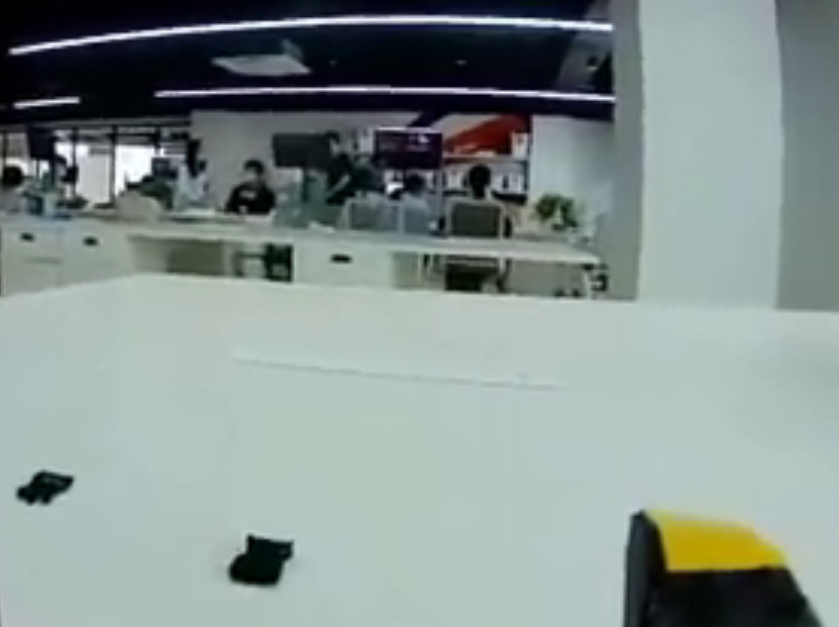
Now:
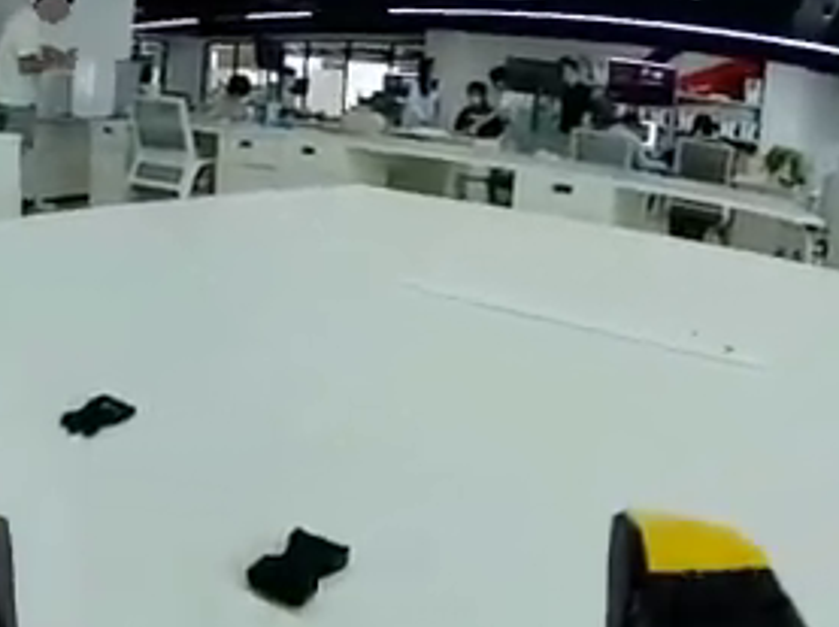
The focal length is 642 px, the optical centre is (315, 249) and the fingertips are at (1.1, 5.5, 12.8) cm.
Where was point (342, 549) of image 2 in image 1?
[286, 545]
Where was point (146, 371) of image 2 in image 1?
[59, 449]
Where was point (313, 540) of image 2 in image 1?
[263, 542]
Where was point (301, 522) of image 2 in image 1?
[250, 531]
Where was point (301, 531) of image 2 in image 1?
[253, 537]
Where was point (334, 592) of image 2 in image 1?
[293, 579]
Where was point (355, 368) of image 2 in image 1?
[227, 430]
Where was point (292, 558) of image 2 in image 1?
[254, 556]
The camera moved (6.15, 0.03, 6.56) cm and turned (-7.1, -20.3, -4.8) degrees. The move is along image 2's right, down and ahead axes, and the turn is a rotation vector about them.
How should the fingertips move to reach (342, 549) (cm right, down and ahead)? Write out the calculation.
Match in image 1: (286, 545)
Lens distortion: noticeable, but triangulation still works here
Without the rotation = (286, 545) rotated by (7.1, 20.3, 4.8) degrees = (494, 469)
Shift in x = 494 - 342 = 152 px
Pixels from centre = 494 - 315 = 179 px
Depth = (focal length · move right - pixels from centre · move ahead) / shift = (642 · 6.15 - 179 · 6.56) / 152 = (3948.3 - 1174.24) / 152 = 2774.06 / 152 = 18.3 cm
Right of the camera ≈ 0.9 cm
Down from the camera ≈ 9.3 cm
From the fingertips = (right, down, depth) - fingertips = (0.9, 9.3, 18.3) - (1.1, 5.5, 12.8) = (-0.2, 3.8, 5.5) cm
Would the fingertips close on that exact spot? no
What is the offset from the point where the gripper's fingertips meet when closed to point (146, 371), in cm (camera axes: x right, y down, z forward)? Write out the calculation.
Match in image 1: (59, 449)
Lens distortion: too large to triangulate
Estimated depth ≈ 32.6 cm
Right of the camera ≈ -8.9 cm
Down from the camera ≈ 6.4 cm
From the fingertips = (right, down, depth) - fingertips = (-8.9, 6.4, 32.6) - (1.1, 5.5, 12.8) = (-10.0, 0.9, 19.8) cm
Would the fingertips close on that exact spot? no
